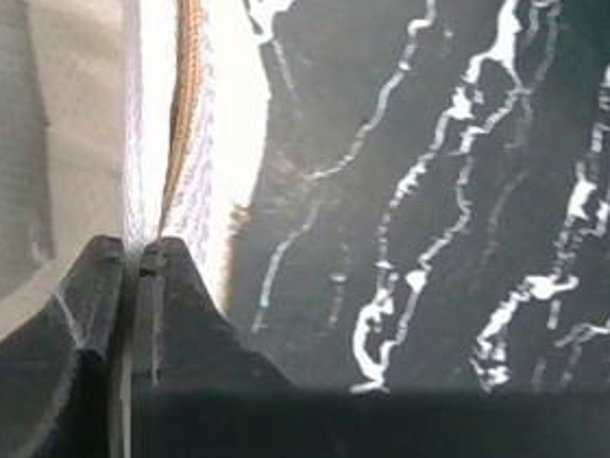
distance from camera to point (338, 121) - 14 in.
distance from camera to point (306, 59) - 14 in.
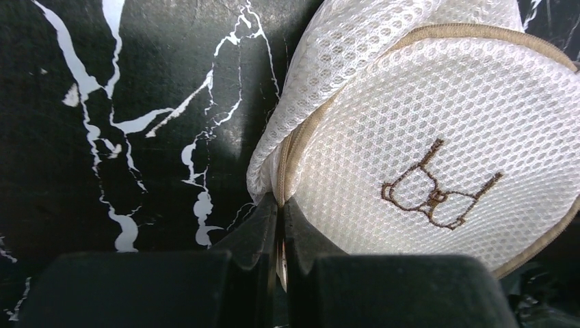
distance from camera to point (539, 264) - 13 in.
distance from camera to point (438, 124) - 5 in.
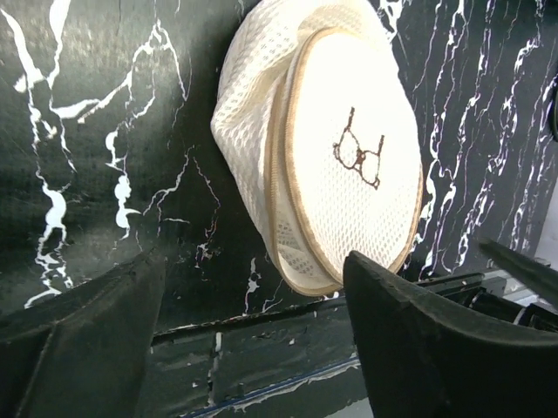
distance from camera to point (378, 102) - 10 in.
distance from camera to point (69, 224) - 7 in.
